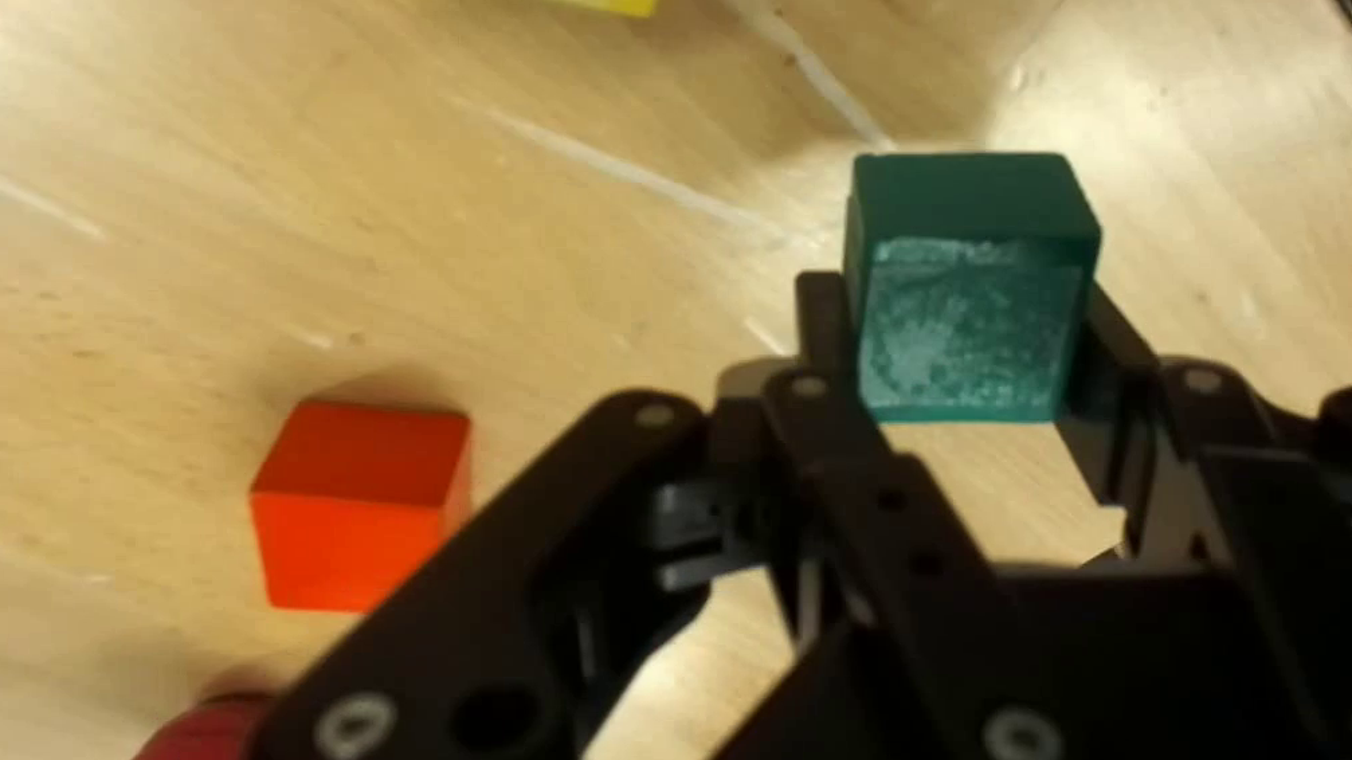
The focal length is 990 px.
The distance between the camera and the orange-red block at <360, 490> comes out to 19.4 cm.
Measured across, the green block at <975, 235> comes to 3.3 cm.
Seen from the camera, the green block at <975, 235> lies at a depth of 12.9 cm.
